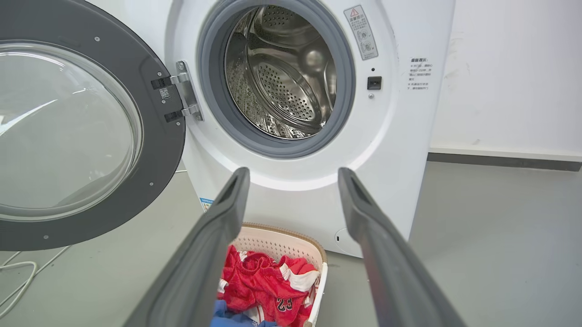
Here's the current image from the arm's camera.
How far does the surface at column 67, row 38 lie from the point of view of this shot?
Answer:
0.358 meters
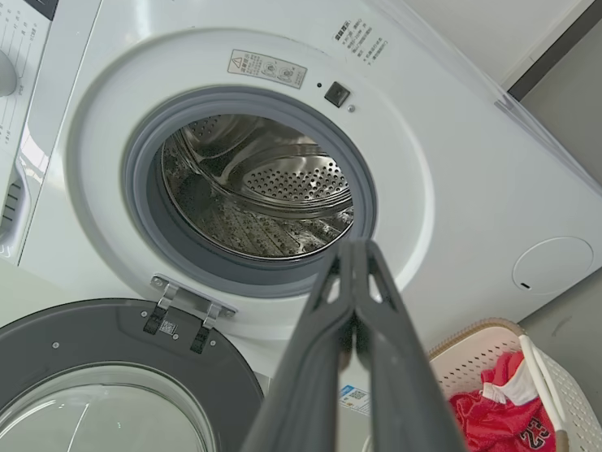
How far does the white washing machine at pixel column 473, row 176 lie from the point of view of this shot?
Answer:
0.470 meters
